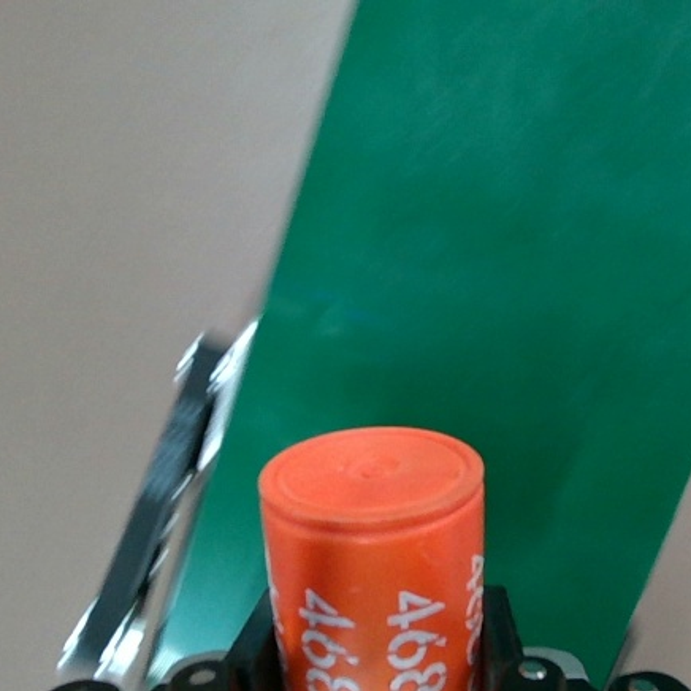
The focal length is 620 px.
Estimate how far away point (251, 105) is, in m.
0.25
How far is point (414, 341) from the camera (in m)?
0.19
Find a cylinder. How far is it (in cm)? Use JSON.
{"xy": [373, 511], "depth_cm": 11.0}
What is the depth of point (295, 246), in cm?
19.0
